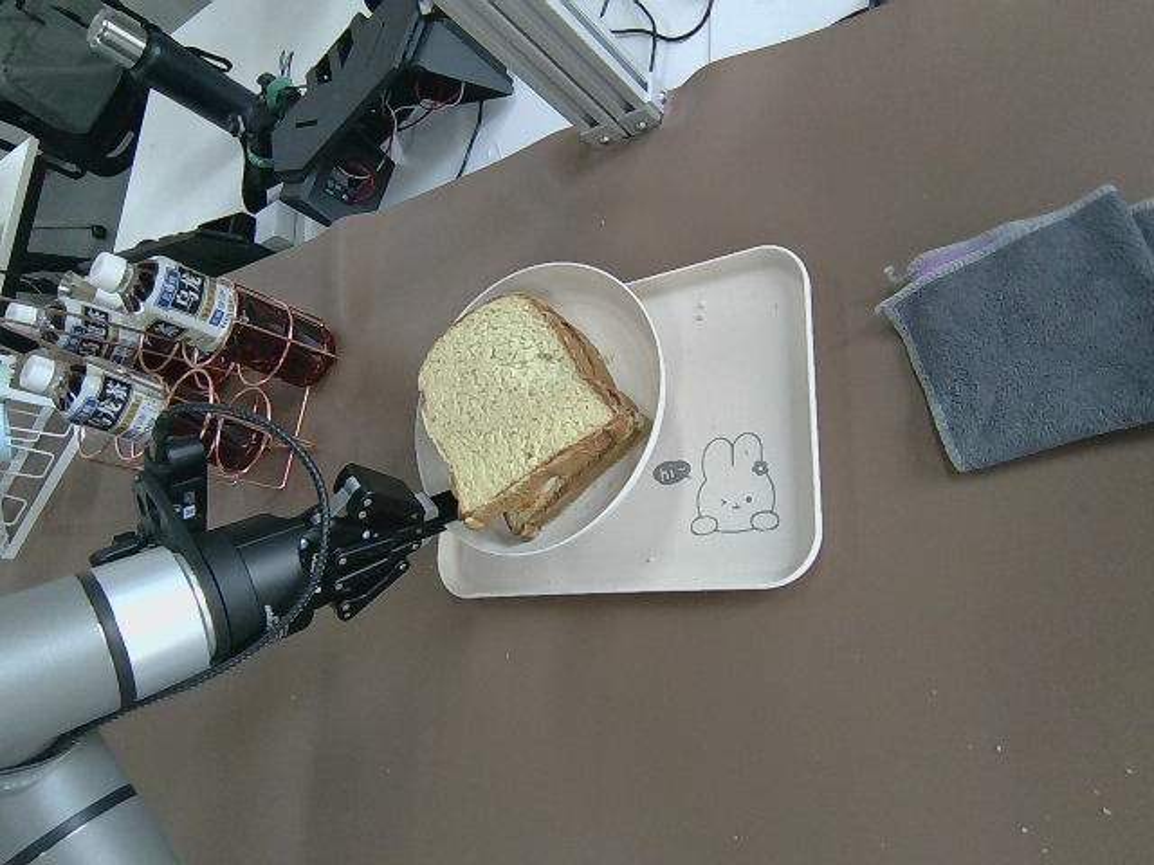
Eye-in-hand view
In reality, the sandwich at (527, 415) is 13 centimeters wide.
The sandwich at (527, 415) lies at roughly 54 centimeters from the camera.
